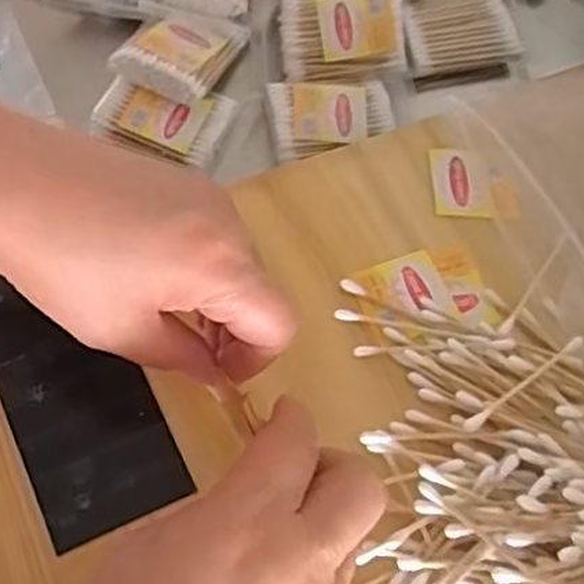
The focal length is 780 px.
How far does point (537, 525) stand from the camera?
319 millimetres

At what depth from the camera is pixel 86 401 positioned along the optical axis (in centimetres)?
33.6

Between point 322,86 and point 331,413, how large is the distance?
0.212 m

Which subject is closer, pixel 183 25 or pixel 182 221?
pixel 182 221

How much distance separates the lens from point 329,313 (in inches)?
14.45

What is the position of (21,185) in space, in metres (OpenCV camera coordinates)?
(-0.088, -0.035, 0.247)

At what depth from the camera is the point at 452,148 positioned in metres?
0.413

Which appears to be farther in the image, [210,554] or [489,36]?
[489,36]

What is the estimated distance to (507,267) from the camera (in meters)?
0.389

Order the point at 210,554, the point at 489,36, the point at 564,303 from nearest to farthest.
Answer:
the point at 210,554, the point at 564,303, the point at 489,36

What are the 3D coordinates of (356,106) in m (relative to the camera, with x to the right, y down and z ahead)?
(0.038, -0.110, 0.466)

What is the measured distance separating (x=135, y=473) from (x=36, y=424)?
0.156 feet

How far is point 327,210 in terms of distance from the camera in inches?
15.38

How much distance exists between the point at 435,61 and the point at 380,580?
1.026 feet

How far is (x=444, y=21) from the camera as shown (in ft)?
1.623

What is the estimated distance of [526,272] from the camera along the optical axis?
0.389 m

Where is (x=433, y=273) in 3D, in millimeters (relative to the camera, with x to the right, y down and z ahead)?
(68, -9, 386)

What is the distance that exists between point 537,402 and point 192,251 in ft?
0.592

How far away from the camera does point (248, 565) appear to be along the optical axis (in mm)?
242

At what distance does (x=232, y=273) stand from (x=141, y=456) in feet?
0.358

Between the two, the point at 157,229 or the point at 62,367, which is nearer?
the point at 157,229

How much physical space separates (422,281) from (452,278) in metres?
0.015

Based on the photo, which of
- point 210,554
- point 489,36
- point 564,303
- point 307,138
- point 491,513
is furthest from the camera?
point 489,36
